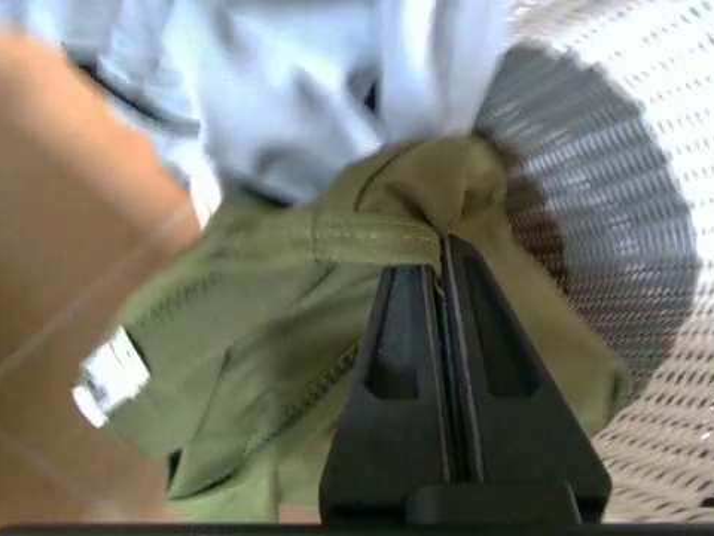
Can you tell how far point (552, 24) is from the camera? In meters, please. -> 0.364 m
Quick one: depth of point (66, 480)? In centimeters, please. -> 52.2 cm
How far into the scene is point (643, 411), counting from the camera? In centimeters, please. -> 38.3 cm
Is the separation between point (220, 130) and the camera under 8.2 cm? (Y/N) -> N
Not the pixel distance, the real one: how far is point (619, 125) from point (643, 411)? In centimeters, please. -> 28.7 cm
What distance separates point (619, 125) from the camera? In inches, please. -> 19.0 in
